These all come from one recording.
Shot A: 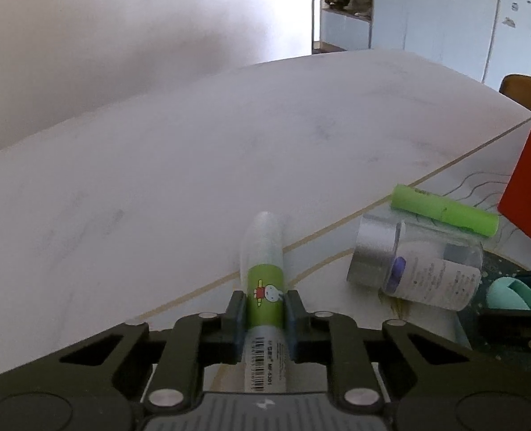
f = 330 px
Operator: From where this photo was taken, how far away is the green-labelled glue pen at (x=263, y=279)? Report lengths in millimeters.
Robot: 150 mm
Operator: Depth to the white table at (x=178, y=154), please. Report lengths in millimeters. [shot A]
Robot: 267 mm
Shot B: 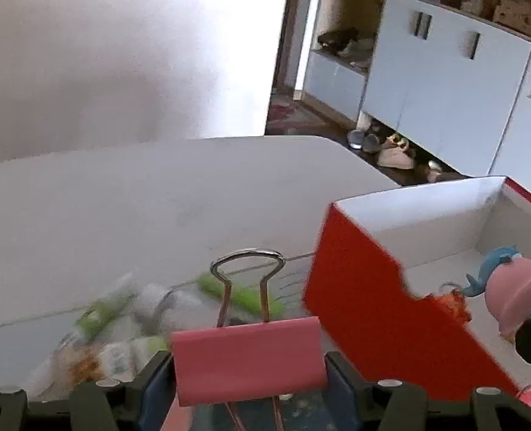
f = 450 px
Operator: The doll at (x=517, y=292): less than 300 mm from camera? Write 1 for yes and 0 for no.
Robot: 1
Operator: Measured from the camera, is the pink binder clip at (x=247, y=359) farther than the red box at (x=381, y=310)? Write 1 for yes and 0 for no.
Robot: 0
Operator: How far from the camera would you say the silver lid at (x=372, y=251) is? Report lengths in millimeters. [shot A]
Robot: 157 mm
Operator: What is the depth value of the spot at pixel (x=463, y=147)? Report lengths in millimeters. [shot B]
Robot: 2117 mm
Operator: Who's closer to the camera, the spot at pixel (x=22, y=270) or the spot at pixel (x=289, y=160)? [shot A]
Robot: The spot at pixel (x=22, y=270)
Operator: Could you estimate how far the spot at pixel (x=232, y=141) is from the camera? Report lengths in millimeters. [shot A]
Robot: 279 mm
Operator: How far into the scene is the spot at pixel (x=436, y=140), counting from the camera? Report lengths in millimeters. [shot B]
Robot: 2260 mm
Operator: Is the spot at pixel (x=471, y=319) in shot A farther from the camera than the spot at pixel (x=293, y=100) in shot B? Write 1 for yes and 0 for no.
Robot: 0
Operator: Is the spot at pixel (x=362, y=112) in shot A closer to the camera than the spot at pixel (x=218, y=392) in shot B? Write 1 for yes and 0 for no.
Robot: 0
